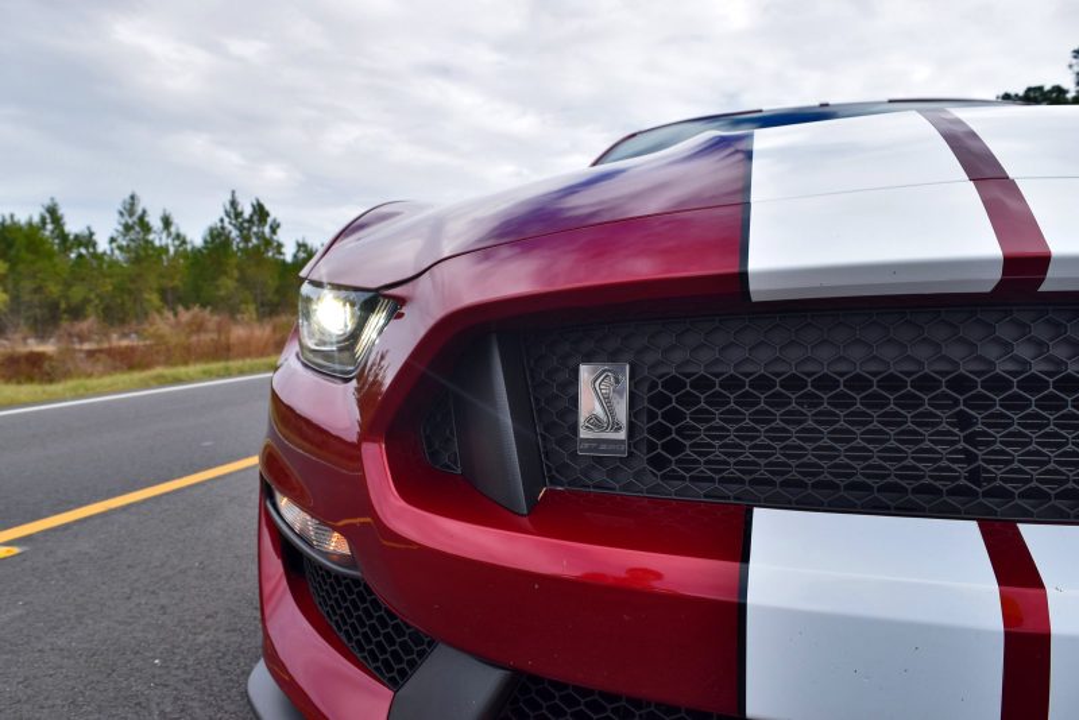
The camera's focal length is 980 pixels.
What is the distance between the camera and the black plastic trim at (498, 424) in millimetres? Answer in JSON. Answer: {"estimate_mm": 1144}
Which is farther away in this picture, point (633, 588) or point (492, 413)? Answer in JSON. Answer: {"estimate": "point (492, 413)"}
What distance separates the cobra emblem badge from the camera in millimetres? Answer in JSON. Answer: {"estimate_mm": 1131}
